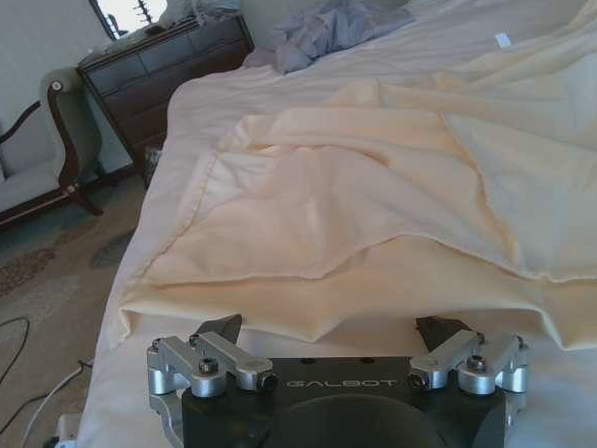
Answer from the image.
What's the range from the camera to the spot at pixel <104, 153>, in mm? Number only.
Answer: 3320
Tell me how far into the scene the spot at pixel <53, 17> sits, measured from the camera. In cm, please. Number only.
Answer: 289.7
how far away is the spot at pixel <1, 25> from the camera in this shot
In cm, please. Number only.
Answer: 284.3
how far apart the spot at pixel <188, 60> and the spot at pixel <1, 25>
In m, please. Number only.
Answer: 1.325
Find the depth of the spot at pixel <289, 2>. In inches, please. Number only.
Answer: 127.6
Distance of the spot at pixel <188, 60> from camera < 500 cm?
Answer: yep
